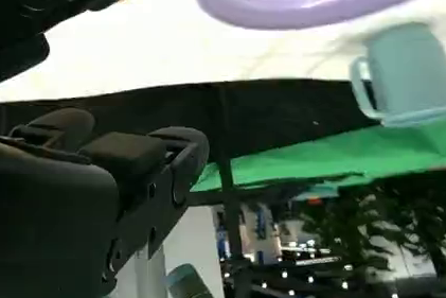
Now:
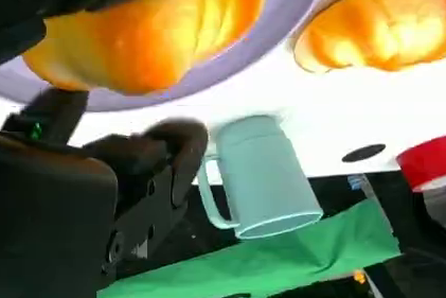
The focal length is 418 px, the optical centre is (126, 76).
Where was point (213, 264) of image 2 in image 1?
[332, 146]
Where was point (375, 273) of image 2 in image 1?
out of view
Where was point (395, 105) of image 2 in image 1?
out of view
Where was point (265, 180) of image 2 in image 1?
[414, 79]
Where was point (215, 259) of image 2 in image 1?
[336, 142]
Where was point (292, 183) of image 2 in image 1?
[439, 82]
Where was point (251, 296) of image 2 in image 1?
[362, 175]
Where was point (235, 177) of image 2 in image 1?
[386, 75]
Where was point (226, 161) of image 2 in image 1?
[377, 63]
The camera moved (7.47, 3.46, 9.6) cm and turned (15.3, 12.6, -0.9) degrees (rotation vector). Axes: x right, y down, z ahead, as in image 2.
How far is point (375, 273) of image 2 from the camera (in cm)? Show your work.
Match in image 1: out of view, so can't triangulate
Depth ≈ 109.3 cm
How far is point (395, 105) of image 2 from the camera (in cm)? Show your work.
Match in image 1: out of view, so can't triangulate
Depth ≈ 42.8 cm
